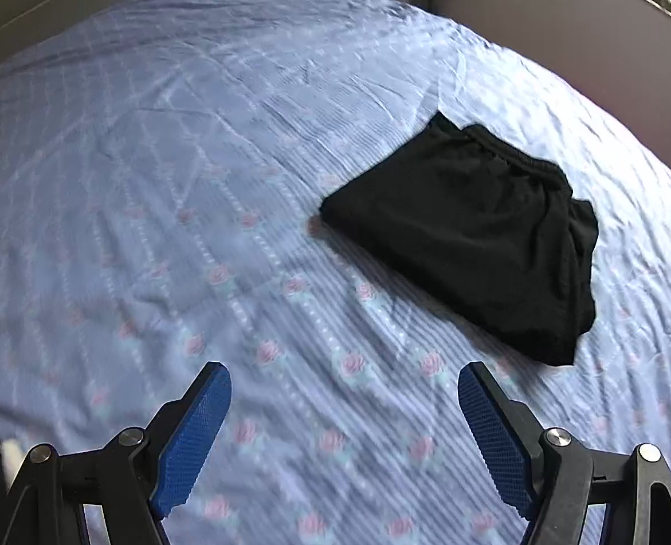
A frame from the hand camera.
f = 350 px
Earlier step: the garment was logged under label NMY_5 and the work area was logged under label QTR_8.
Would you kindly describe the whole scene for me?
A folded dark garment lies on a light blue sheet patterned with stripes and small pink flowers. Two black gripper fingers with blue textured pads reach in from the bottom of the view, and they are open and holding nothing.

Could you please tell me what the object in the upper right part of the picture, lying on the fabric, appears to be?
It appears to be a folded black garment with a gathered waistband, perhaps a pair of shorts.

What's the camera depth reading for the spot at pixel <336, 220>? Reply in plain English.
Depth: 33.0 cm.

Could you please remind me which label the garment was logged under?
Label NMY_5

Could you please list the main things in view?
Folded black garment, blue floral sheet, two gripper fingers

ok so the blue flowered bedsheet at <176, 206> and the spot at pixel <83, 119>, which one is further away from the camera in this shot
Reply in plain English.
The spot at pixel <83, 119>, it's more distant.

